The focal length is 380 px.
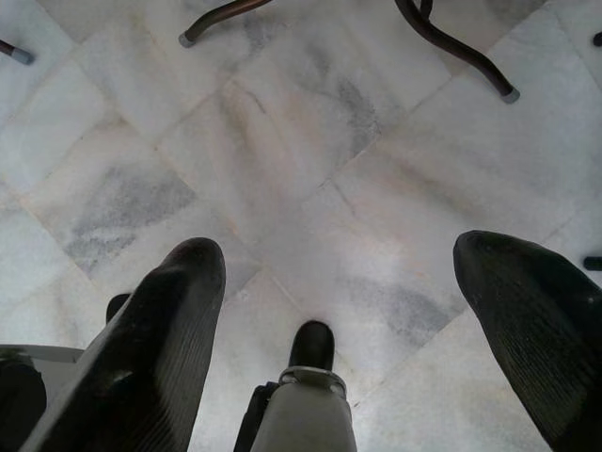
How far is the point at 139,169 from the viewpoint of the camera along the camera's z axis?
0.720 meters

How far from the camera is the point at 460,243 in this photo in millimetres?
102

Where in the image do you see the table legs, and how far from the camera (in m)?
(462, 53), 0.604 m

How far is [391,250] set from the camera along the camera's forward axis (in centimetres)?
66.9

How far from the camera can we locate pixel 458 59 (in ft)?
2.338

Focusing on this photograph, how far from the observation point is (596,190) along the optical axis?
665mm

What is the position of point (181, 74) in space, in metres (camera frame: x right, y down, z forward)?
(-0.236, -0.293, 0.745)

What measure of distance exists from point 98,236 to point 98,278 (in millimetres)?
77

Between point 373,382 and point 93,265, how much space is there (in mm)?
543

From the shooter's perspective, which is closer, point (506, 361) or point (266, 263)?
point (506, 361)

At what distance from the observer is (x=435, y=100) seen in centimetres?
70.4

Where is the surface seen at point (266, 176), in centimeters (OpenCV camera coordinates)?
(-6.3, -8.7, 70.2)

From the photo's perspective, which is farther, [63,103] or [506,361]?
[63,103]

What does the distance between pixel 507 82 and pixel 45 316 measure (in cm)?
92.3

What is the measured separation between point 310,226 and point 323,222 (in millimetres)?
23

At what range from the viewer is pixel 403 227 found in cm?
67.4

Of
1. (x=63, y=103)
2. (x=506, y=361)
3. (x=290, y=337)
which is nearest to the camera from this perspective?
(x=506, y=361)

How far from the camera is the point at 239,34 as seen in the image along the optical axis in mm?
749
